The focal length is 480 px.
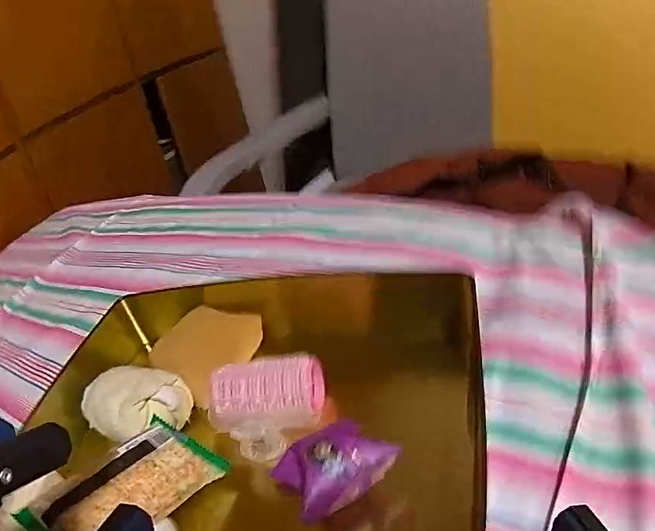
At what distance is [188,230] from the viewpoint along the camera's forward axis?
566 mm

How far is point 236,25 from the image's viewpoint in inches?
54.12

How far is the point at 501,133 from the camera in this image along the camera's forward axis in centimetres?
87.6

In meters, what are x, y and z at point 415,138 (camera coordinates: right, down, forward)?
(0.181, -0.275, 0.983)

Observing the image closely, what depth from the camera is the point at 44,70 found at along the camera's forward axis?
0.898 meters

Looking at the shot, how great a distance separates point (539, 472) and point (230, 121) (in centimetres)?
146.6

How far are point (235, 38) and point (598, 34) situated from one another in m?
1.083

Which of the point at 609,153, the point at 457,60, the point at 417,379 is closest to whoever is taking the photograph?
the point at 417,379

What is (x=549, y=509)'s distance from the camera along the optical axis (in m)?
0.191

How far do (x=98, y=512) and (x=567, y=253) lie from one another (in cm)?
38.3

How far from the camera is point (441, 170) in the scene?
66.8cm

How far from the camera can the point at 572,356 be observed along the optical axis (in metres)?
0.271

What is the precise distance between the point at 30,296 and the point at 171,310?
0.331 m

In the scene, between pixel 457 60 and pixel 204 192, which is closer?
pixel 204 192

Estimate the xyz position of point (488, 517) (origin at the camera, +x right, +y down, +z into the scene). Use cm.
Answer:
(7.7, 11.8, 19.6)

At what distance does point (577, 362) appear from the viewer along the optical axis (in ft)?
0.875

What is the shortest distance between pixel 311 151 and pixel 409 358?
3.174 feet

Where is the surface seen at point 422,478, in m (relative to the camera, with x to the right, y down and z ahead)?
(0.049, 0.109, 0.226)

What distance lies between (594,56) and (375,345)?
75.3cm

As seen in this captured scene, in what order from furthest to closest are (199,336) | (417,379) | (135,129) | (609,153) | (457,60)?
(135,129) → (457,60) → (609,153) → (199,336) → (417,379)

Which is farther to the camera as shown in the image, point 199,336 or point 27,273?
point 27,273

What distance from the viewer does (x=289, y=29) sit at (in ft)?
3.692

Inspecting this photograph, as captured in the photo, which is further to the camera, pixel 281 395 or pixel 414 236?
pixel 414 236
